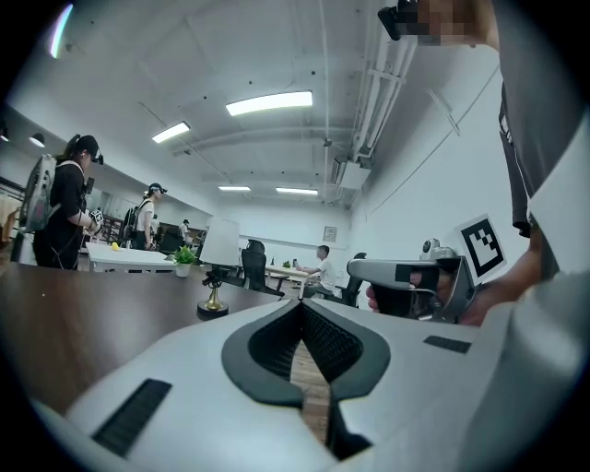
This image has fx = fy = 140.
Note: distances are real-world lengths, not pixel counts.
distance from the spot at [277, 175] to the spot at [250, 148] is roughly 118 centimeters
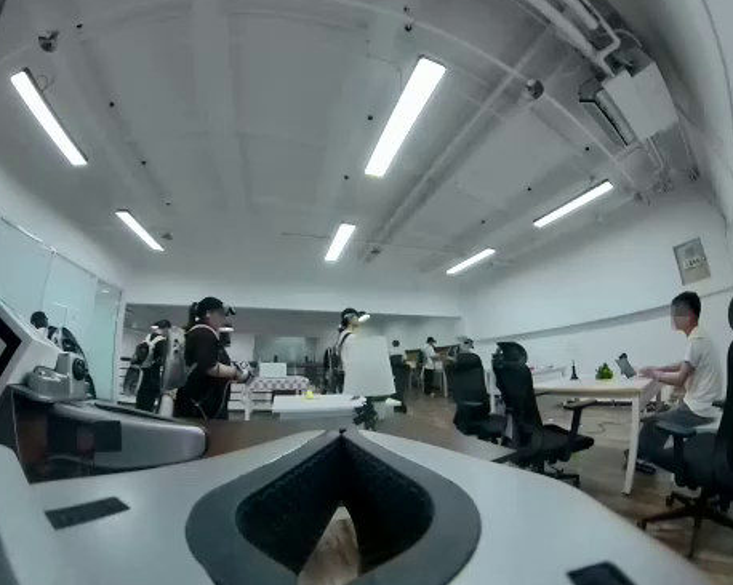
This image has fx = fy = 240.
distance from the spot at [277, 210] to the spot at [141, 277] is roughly 297 centimeters
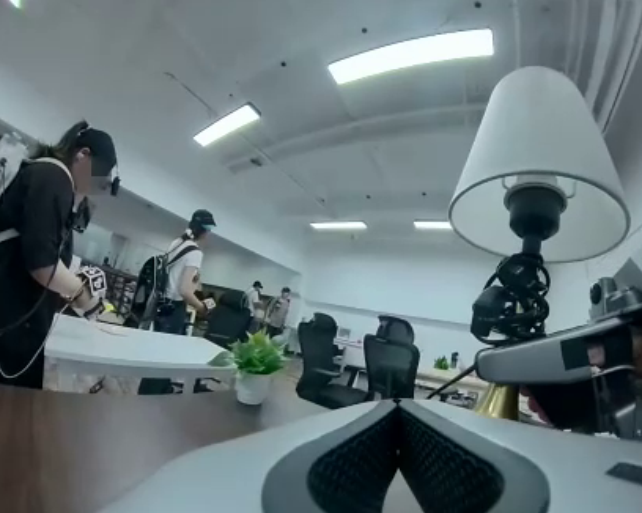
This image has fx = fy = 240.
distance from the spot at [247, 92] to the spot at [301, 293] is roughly 419 centimeters
